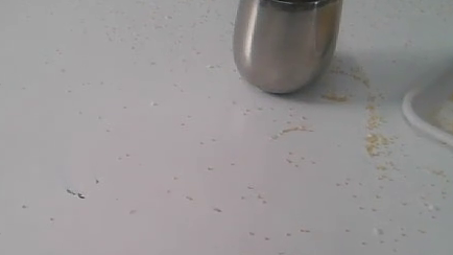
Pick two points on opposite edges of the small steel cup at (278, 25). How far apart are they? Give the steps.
Actual span ≈ 6.9 cm
Edges: (236, 20), (337, 34)
Apparent span = √((337 - 236)² + (34 - 20)²) = 102 px
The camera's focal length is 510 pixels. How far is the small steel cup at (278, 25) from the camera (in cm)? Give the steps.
Depth = focal length · actual span / apparent span = 510 · 6.9 / 102 = 34.5 cm
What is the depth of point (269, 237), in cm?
29.7
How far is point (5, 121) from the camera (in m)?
0.381
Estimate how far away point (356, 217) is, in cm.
30.6
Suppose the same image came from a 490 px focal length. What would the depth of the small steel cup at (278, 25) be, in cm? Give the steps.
Depth = focal length · actual span / apparent span = 490 · 6.9 / 102 = 33.1 cm
